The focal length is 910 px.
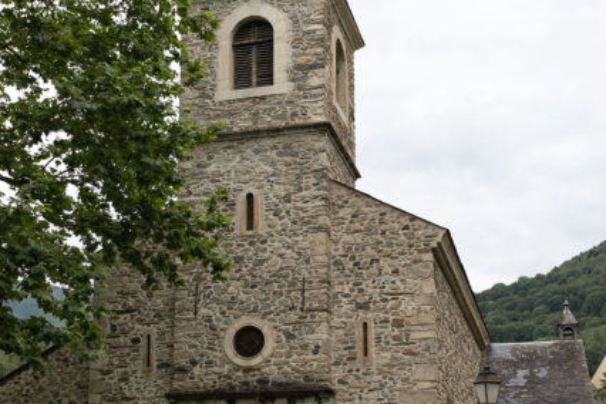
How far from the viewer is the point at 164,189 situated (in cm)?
1441

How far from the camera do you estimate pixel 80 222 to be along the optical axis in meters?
14.2

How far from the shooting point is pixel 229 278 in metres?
20.4

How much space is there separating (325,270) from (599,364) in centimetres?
5531

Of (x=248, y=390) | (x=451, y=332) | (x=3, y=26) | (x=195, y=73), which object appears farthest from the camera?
(x=451, y=332)

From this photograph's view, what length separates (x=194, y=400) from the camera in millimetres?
19430

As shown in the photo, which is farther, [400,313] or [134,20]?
[400,313]

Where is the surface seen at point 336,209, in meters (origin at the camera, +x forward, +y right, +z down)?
(20.42, 0.74, 0.18)

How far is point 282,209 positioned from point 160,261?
5166 millimetres

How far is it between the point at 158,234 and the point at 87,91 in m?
2.84

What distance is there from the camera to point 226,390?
1929 centimetres

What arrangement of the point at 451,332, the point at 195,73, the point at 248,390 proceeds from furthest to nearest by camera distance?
the point at 451,332, the point at 248,390, the point at 195,73

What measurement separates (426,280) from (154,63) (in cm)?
816

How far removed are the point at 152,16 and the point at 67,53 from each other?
1.71 meters

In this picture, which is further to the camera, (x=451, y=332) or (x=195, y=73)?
(x=451, y=332)

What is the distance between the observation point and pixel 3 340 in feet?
40.6

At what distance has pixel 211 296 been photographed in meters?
20.2

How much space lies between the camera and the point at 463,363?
24.5m

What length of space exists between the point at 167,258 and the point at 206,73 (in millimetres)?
7159

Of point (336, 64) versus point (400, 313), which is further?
point (336, 64)

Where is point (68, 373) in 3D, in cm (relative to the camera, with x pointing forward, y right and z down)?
(2107, -549, 402)

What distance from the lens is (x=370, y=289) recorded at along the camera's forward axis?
19.8m

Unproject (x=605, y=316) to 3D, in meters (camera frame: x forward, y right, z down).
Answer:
(76.92, 25.16, 9.57)
